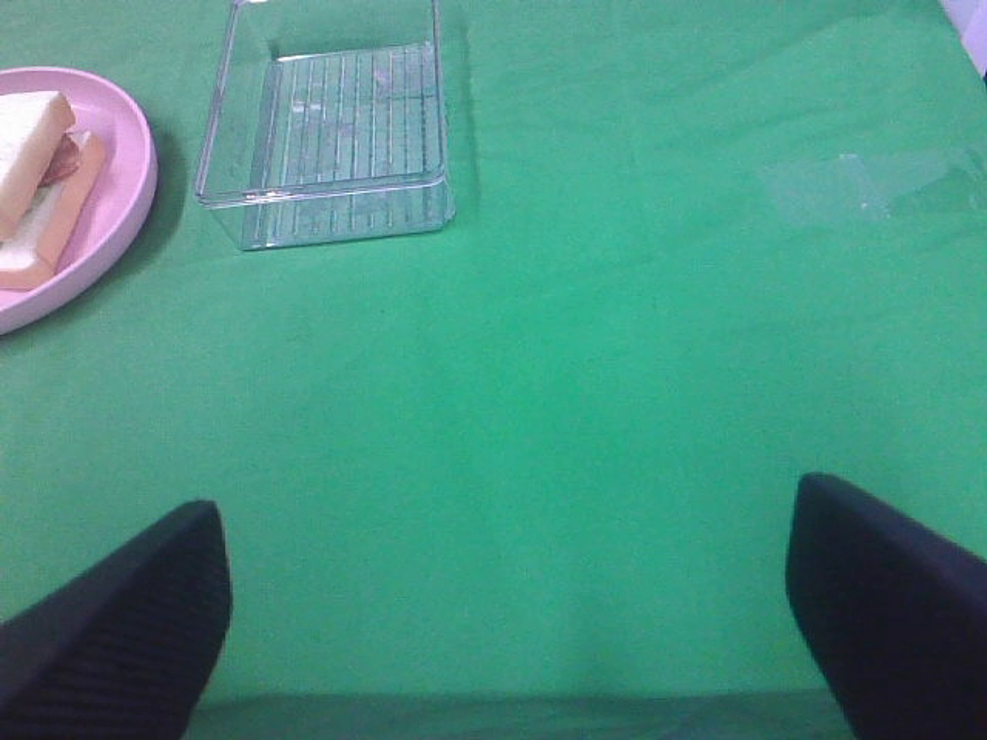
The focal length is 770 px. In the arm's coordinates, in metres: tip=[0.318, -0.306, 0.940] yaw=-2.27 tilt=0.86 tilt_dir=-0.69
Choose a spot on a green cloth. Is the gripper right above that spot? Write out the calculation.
Green cloth: pixel (501, 446)
Spot straight below the gripper: (487, 674)
Offset right in the picture ≈ 0.007 m
Offset up in the picture ≈ 0.099 m
Picture right, in the arm's axes = (cos(yaw), sin(yaw)) = (cos(-2.27), sin(-2.27)) = (-0.644, -0.765)
Picture up, in the arm's axes = (-sin(yaw), cos(yaw)) = (0.765, -0.644)
Move = offset right × picture right + offset up × picture up = 0.007 × (-0.644, -0.765) + 0.099 × (0.765, -0.644) = (0.071, -0.069) m
Goal = tip + move = (0.318, -0.306) + (0.071, -0.069) = (0.389, -0.375) m
Distance to move = √(0.071² + (-0.069)²) = 0.099 m
Lined up (within 0.02 m)? 0.099 ≥ 0.02, so no
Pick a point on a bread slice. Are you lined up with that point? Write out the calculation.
Bread slice: pixel (28, 255)
Spot straight below the gripper: (487, 674)
Offset right in the picture ≈ -0.244 m
Offset up in the picture ≈ 0.211 m
Picture right, in the arm's axes = (cos(yaw), sin(yaw)) = (cos(-2.27), sin(-2.27)) = (-0.644, -0.765)
Picture up, in the arm's axes = (-sin(yaw), cos(yaw)) = (0.765, -0.644)
Move = offset right × picture right + offset up × picture up = -0.244 × (-0.644, -0.765) + 0.211 × (0.765, -0.644) = (0.319, 0.051) m
Goal = tip + move = (0.318, -0.306) + (0.319, 0.051) = (0.637, -0.255) m
Distance to move = √(0.319² + 0.051²) = 0.323 m
Lined up (within 0.02 m)? 0.323 ≥ 0.02, so no
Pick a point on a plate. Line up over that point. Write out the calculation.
Plate: pixel (117, 204)
Spot straight below the gripper: (487, 674)
Offset right in the picture ≈ -0.217 m
Offset up in the picture ≈ 0.261 m
Picture right, in the arm's axes = (cos(yaw), sin(yaw)) = (cos(-2.27), sin(-2.27)) = (-0.644, -0.765)
Picture up, in the arm's axes = (-sin(yaw), cos(yaw)) = (0.765, -0.644)
Move = offset right × picture right + offset up × picture up = -0.217 × (-0.644, -0.765) + 0.261 × (0.765, -0.644) = (0.339, -0.002) m
Goal = tip + move = (0.318, -0.306) + (0.339, -0.002) = (0.657, -0.308) m
Distance to move = √(0.339² + (-0.002)²) = 0.339 m
Lined up before the move (within 0.02 m)? 0.339 ≥ 0.02, so no
